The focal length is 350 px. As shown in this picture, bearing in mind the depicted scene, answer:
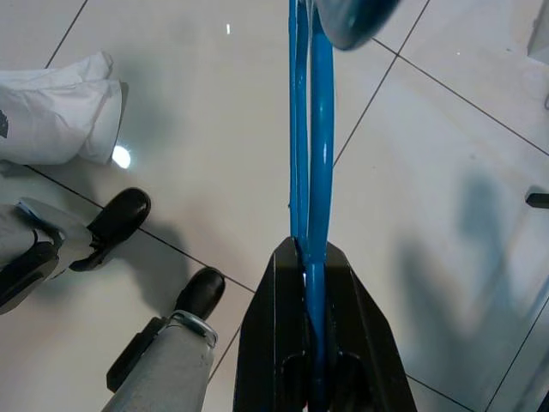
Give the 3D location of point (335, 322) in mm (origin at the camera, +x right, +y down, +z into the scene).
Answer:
(13, 24, 68)

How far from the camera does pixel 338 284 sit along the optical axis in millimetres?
77

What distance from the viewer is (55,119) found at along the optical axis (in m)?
0.591

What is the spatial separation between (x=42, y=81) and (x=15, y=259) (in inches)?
17.71

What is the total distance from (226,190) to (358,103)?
333 millimetres

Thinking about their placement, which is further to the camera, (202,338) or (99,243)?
(99,243)

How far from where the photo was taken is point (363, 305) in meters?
0.074

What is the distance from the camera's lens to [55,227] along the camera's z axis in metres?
0.409

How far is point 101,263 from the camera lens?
649mm

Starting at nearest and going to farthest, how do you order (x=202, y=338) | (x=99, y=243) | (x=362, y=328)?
(x=362, y=328)
(x=202, y=338)
(x=99, y=243)

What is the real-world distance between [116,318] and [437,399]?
0.739m

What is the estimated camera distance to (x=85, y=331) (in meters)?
0.639

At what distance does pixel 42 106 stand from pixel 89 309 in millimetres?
367

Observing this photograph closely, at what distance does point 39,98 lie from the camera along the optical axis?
593 mm

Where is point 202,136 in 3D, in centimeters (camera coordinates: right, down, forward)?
(-13.7, -12.5, 68.5)

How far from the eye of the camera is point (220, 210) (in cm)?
68.2

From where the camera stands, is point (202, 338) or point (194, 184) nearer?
point (202, 338)
